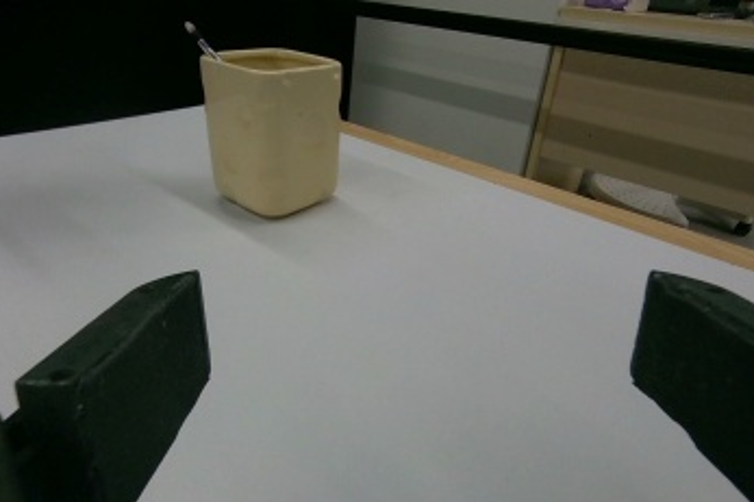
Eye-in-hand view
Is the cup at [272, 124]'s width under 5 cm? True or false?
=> false
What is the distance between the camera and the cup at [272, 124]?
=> approx. 32.1 cm
